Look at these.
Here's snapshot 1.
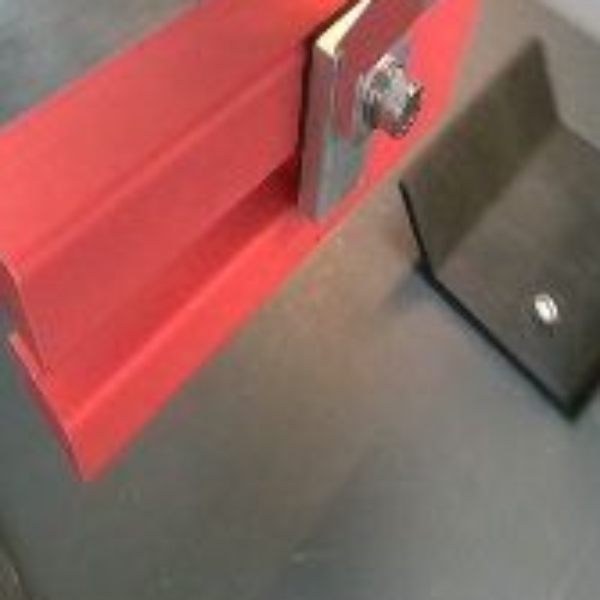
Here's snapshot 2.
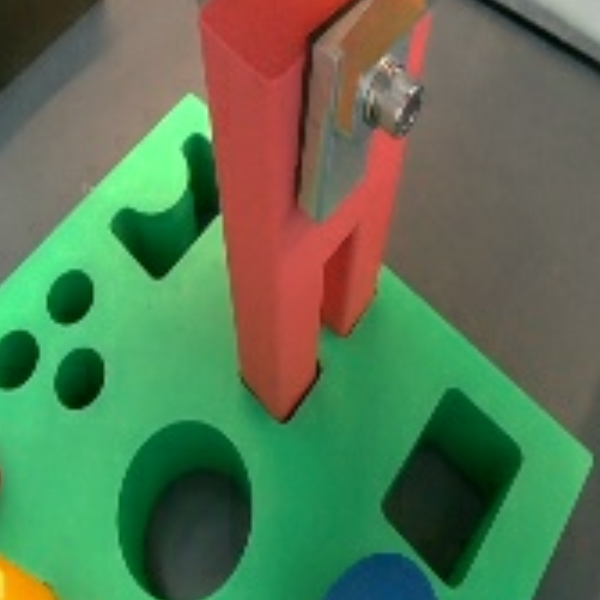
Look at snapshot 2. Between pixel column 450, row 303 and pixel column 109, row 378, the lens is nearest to pixel column 109, row 378.
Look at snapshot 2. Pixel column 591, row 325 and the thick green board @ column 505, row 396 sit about 10 cm from each other.
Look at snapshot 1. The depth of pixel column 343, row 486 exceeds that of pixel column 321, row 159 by 11 cm.
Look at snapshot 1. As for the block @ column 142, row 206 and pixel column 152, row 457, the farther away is pixel column 152, row 457.
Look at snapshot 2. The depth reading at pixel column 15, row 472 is 22 cm.
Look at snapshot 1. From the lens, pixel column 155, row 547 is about 23 cm away.
